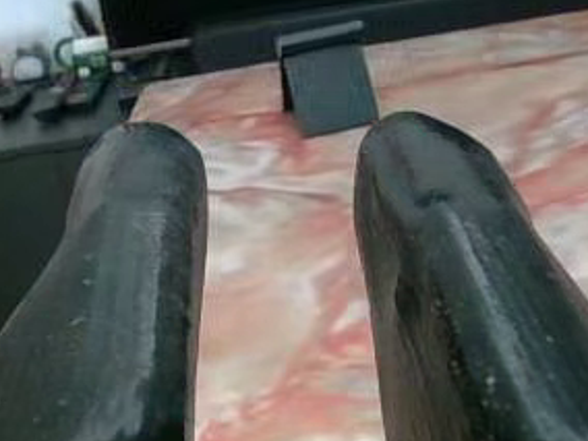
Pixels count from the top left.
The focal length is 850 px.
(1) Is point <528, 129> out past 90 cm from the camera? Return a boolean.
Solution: false
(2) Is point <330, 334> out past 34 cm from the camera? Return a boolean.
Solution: true
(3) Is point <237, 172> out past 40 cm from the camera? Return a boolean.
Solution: true
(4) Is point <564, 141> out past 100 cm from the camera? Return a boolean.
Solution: false
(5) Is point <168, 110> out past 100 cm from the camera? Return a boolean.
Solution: false
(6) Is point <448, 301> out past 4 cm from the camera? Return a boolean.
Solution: true
